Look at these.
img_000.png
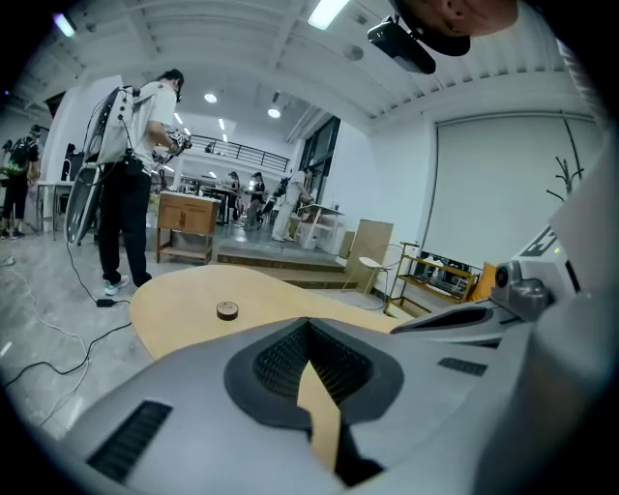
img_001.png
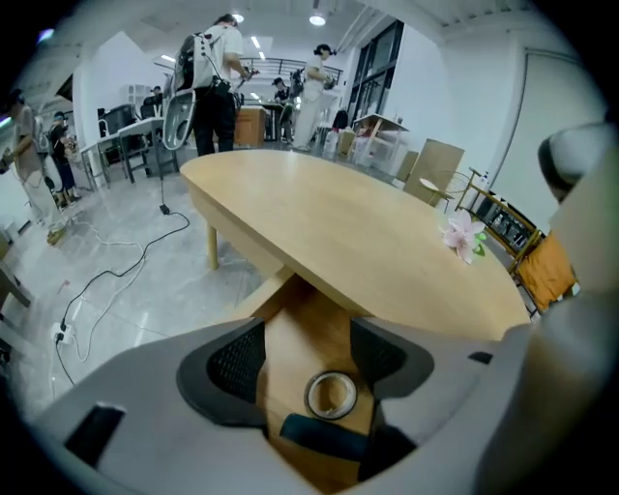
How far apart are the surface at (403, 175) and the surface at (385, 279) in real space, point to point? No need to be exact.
8ft.

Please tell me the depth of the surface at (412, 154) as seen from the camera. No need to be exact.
5ft.

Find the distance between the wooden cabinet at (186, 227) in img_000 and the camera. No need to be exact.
4ft.

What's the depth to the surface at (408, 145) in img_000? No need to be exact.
5ft.

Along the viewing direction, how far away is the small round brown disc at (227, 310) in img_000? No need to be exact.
1ft.

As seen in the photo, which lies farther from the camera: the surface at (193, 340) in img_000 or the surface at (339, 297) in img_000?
The surface at (339, 297) in img_000.

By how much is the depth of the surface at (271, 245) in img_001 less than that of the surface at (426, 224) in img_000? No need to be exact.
5ft.

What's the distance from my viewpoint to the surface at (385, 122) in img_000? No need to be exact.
6ft.

